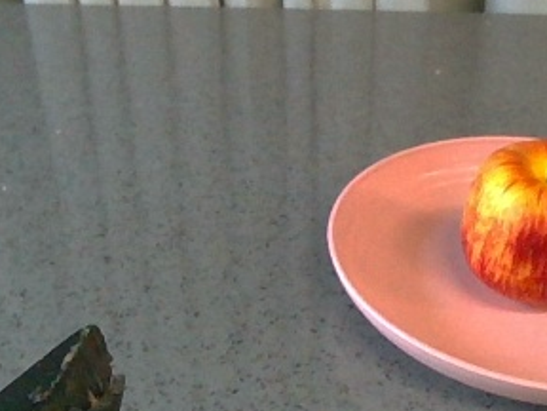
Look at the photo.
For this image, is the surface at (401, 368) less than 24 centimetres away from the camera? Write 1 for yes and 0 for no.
0

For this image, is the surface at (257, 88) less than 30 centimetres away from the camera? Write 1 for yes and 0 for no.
0

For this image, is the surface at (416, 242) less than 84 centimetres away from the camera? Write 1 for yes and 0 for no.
1

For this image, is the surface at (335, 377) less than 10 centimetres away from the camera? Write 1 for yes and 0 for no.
0

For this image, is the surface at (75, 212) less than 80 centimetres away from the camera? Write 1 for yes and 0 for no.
1

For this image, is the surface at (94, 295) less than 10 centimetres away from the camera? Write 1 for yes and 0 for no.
0

